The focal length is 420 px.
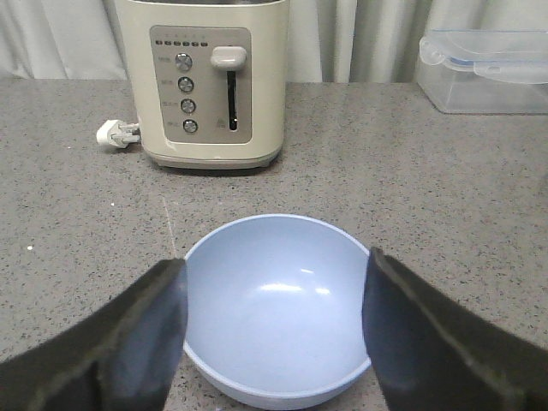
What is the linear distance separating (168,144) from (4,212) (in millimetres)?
161

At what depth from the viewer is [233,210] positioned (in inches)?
15.75

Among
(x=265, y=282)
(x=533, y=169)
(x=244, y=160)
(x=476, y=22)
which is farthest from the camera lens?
(x=476, y=22)

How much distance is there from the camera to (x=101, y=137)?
1.494ft

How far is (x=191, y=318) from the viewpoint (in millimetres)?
273

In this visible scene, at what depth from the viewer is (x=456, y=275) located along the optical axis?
1.121 feet

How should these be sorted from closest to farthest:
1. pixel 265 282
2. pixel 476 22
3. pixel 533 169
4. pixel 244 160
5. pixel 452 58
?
pixel 265 282 < pixel 244 160 < pixel 533 169 < pixel 452 58 < pixel 476 22

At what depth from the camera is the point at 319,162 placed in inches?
18.44

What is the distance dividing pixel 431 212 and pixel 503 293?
9.9cm

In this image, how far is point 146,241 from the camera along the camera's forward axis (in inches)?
14.35

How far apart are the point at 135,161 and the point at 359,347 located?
0.31 meters

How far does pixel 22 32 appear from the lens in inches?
23.52

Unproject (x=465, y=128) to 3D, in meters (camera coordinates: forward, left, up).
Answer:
(0.535, -0.241, 0.073)

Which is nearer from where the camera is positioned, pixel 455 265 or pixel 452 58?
pixel 455 265

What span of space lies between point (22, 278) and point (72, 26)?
1.324 ft

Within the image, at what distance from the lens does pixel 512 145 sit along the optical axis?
1.657 feet

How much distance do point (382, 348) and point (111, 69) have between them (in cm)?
63.0

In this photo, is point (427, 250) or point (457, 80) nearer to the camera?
point (427, 250)

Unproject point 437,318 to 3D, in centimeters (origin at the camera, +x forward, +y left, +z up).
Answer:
(7.9, -3.0, -2.5)

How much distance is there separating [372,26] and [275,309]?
480 millimetres

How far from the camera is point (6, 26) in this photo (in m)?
0.60

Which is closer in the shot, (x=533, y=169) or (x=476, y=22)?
(x=533, y=169)

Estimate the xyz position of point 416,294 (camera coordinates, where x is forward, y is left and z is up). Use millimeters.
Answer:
(88, -29, -23)
